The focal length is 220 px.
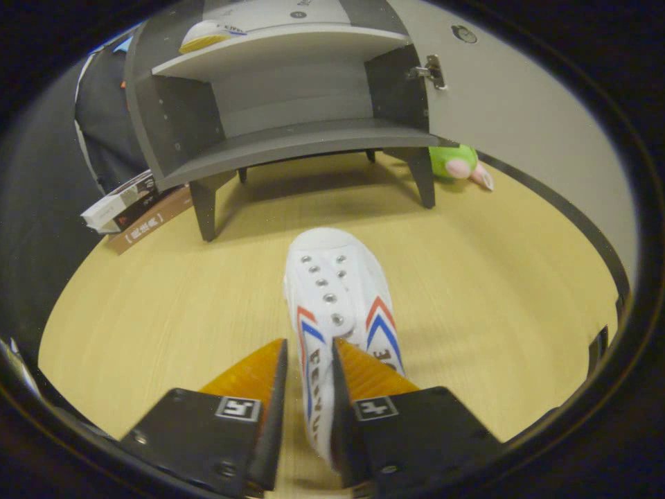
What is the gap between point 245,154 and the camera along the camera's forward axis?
0.679 ft

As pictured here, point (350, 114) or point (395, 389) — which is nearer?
point (395, 389)

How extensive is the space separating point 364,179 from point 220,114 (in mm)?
370

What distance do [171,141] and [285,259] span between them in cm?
25.9

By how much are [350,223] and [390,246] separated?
0.242 feet

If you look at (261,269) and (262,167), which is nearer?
(261,269)

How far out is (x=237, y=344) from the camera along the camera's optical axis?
0.562 feet

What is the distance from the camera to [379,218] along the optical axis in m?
0.311

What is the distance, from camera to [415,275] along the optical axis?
22.2 centimetres

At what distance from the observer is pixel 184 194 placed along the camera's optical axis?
16.11 inches

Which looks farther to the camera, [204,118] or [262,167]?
[262,167]

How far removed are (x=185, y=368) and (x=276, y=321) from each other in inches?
4.25

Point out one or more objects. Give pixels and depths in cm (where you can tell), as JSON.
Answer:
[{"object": "floor", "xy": [165, 312], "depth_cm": 19.9}, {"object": "metal hinge", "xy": [431, 71]}, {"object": "white shoe", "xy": [339, 292]}, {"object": "grey shoe cabinet", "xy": [283, 104], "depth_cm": 38.5}, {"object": "green plush toy", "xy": [457, 163]}]

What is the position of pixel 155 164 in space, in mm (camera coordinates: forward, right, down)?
(194, -217, -127)

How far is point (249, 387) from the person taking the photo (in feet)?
0.269

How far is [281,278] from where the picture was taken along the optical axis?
0.773 ft

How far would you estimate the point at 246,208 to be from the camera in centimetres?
37.7

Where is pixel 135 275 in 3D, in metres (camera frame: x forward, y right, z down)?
(0.255, -0.319, 0.049)
